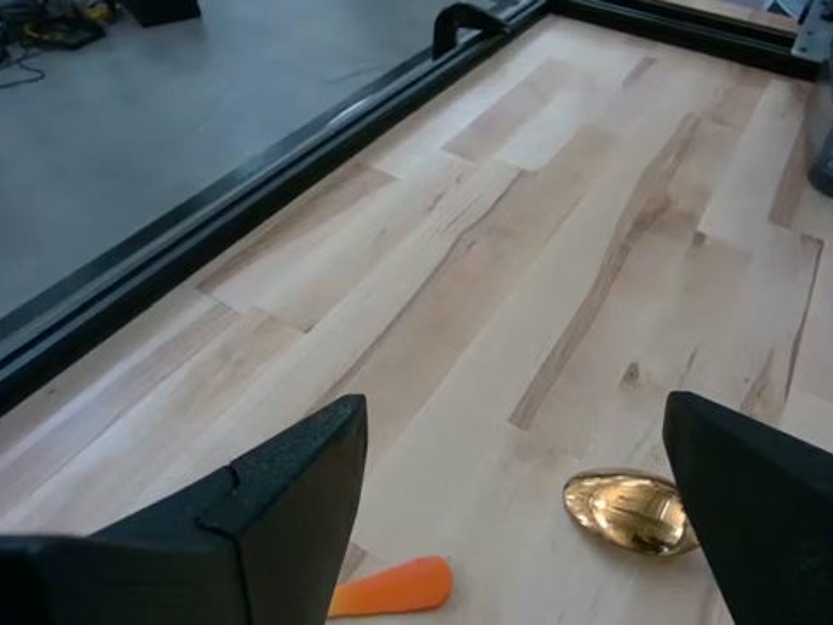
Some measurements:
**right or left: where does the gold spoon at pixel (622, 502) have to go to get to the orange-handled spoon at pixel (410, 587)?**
Left.

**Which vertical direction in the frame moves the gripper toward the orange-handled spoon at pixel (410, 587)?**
Down.

